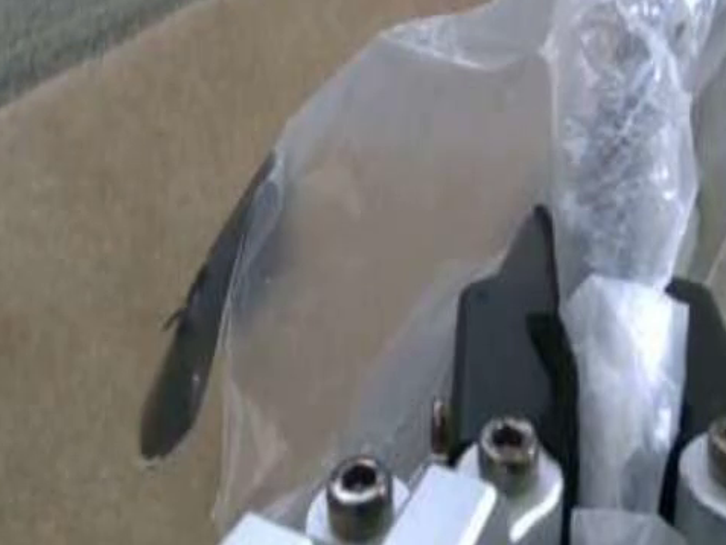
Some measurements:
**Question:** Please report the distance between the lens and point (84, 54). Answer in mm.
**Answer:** Approx. 623 millimeters

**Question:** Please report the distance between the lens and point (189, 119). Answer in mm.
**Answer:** Approx. 628 millimeters

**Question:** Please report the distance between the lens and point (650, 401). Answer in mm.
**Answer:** Approx. 98 millimeters

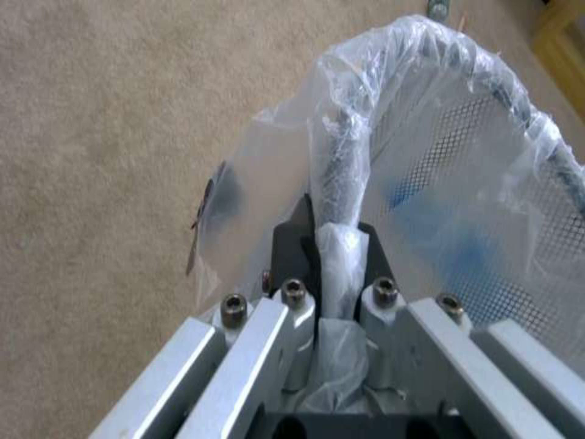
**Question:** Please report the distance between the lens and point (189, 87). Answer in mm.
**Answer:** Approx. 510 millimeters

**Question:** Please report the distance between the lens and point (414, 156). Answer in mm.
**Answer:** Approx. 191 millimeters

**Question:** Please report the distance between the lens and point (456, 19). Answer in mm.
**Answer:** Approx. 1048 millimeters

